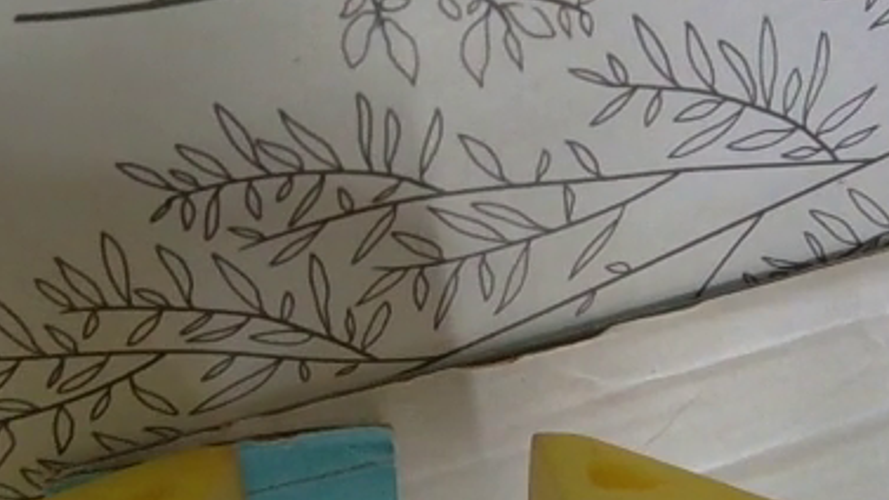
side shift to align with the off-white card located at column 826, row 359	2.3 in to the right.
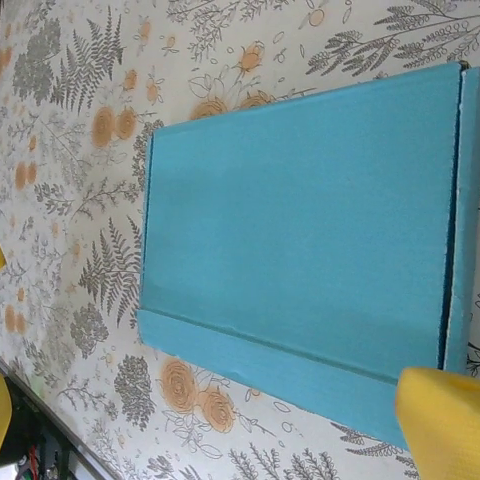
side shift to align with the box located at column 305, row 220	2.1 in to the right.
